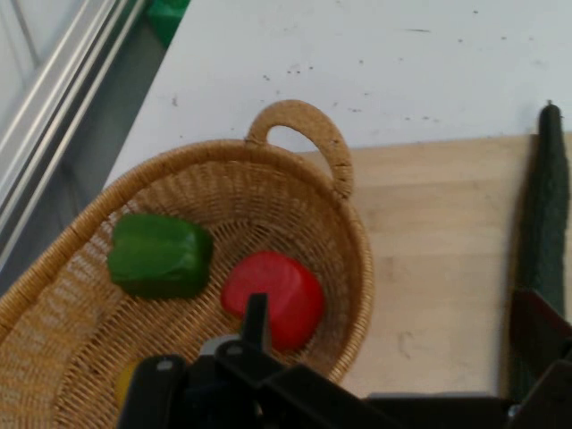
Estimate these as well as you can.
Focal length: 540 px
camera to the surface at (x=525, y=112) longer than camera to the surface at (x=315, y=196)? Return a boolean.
true
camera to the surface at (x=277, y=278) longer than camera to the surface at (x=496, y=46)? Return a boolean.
false
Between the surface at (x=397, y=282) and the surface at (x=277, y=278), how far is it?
11.7cm
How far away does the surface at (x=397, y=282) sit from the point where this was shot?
47.1cm
